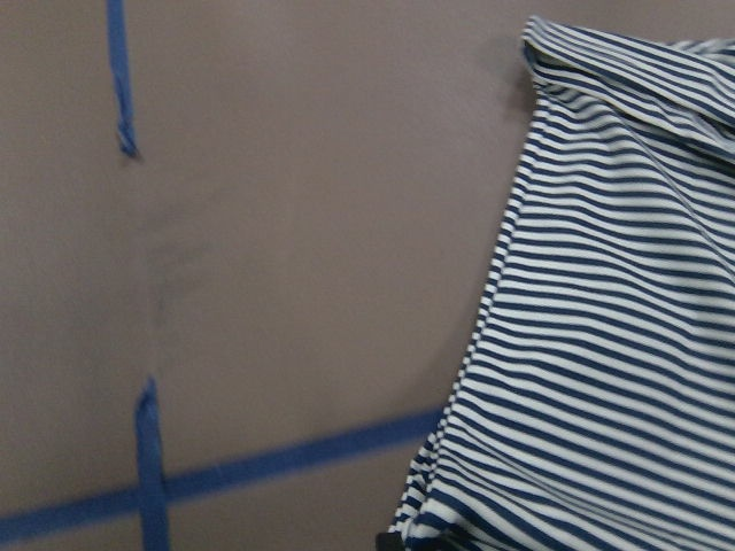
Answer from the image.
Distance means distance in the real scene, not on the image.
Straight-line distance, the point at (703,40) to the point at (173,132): 0.287 meters.
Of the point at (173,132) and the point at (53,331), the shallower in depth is the point at (53,331).
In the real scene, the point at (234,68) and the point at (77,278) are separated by 0.131 meters, point to point.
